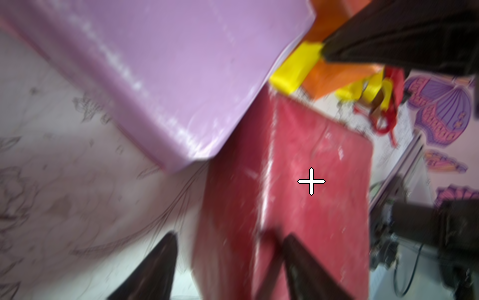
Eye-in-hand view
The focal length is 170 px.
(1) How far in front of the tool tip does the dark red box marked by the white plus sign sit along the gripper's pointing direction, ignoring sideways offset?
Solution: 2.4 cm
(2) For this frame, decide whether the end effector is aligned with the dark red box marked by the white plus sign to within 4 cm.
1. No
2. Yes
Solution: 1
